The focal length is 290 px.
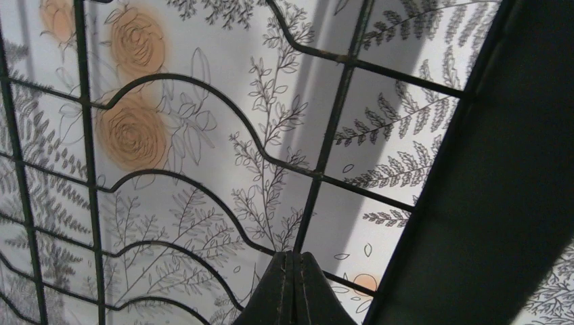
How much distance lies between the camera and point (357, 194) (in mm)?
120

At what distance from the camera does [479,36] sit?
9.2 centimetres

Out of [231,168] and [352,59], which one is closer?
[352,59]

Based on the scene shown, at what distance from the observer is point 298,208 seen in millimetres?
129

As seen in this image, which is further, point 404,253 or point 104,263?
point 104,263

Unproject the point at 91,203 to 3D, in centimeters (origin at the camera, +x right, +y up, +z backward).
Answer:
(-10.8, -2.3, -16.0)

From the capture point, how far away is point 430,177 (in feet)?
0.363

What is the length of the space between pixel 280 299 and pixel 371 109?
0.073 meters

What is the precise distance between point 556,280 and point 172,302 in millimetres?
185

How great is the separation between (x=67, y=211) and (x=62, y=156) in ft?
0.115

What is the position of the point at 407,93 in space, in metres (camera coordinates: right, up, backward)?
(0.042, 0.024, -0.103)

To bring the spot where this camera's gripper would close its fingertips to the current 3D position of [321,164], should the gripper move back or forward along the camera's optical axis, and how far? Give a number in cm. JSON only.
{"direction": "forward", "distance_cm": 2.4}

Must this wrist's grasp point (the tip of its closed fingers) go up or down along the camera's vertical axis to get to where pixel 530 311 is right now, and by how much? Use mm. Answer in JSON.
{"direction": "down", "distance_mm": 27}

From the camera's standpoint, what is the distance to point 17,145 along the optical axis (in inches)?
6.23

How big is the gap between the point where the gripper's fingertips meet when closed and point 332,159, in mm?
45

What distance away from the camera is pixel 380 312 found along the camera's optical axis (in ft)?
0.445

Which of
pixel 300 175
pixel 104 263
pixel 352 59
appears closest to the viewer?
pixel 352 59

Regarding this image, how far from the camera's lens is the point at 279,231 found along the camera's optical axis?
0.445 ft

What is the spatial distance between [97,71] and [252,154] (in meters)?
0.080

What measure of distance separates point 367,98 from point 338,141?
0.020m

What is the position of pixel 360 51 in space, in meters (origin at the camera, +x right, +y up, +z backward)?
(0.025, 0.038, -0.102)

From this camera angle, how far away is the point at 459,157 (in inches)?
4.04

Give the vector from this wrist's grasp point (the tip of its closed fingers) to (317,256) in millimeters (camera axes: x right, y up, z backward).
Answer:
(12, -10, -40)

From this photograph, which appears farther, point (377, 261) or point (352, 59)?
point (377, 261)

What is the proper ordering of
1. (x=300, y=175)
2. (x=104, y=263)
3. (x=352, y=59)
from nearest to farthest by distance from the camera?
(x=352, y=59) → (x=300, y=175) → (x=104, y=263)

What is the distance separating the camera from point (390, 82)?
0.103 m

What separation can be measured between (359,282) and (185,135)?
103 millimetres
